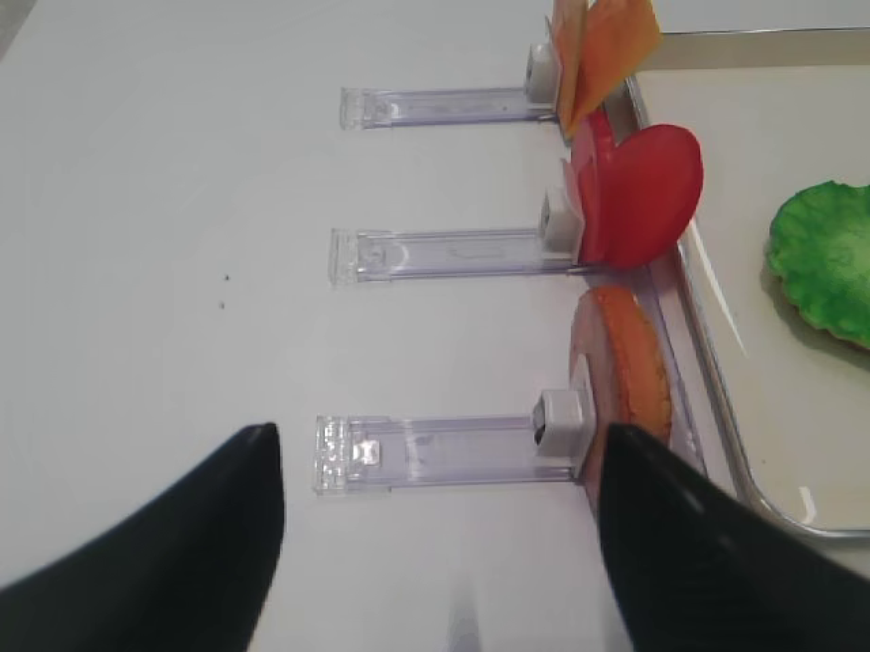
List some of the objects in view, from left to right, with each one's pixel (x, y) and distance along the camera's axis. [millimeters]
clear plastic rail: [352, 454]; 328 mm
clear plastic rail: [355, 256]; 405 mm
clear plastic rail: [359, 107]; 487 mm
orange toy cheese slice: [568, 23]; 422 mm
red toy tomato slice: [593, 143]; 350 mm
orange toy cheese slice: [619, 34]; 417 mm
red toy tomato slice: [651, 185]; 349 mm
white tray: [772, 118]; 463 mm
green toy lettuce: [819, 249]; 374 mm

